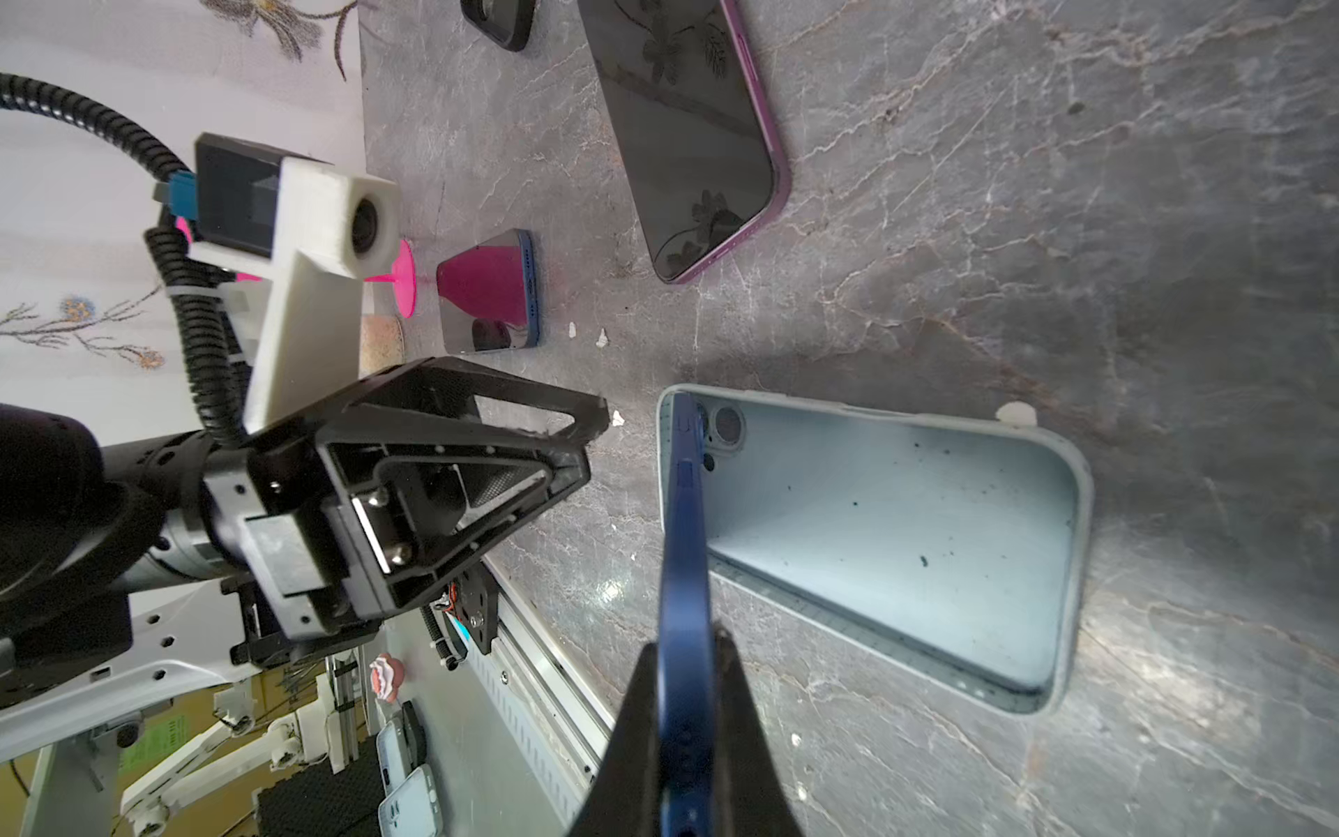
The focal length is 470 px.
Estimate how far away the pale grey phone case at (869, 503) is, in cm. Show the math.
Physical span: about 7.7 cm
Endpoints: (852, 642), (881, 411)
Span in pixels = sqrt((881 - 852)^2 + (642 - 411)^2) = 233 px
Depth = focal length * physical span / span in pixels = 470 * 7.7 / 233 = 15.5 cm
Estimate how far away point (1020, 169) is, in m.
0.120
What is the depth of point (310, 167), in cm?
14.4
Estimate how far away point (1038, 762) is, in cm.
13.1
